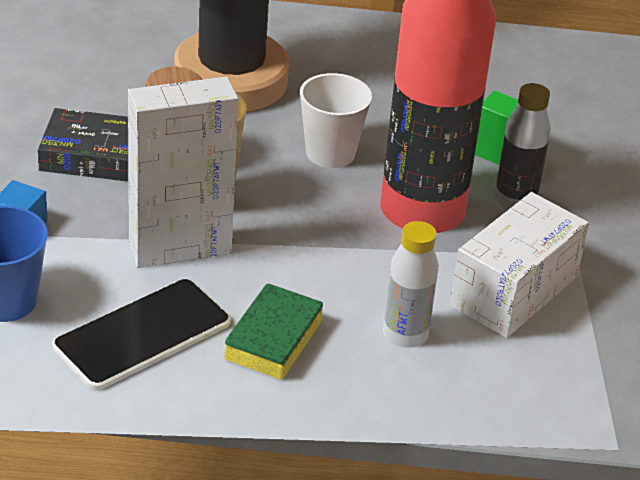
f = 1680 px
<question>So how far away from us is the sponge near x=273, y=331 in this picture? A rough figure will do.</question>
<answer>Around 152 cm.</answer>
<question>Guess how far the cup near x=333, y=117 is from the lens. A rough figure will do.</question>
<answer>Around 170 cm.</answer>
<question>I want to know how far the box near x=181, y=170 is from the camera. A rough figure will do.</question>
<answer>Around 155 cm.</answer>
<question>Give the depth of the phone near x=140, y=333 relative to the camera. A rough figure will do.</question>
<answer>Around 153 cm.</answer>
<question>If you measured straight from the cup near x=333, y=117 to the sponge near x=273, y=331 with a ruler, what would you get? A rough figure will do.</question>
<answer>Around 28 cm.</answer>
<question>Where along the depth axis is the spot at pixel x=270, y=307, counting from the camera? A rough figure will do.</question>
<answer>Around 154 cm.</answer>
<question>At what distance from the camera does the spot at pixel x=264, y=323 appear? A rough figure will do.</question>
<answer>Around 152 cm.</answer>
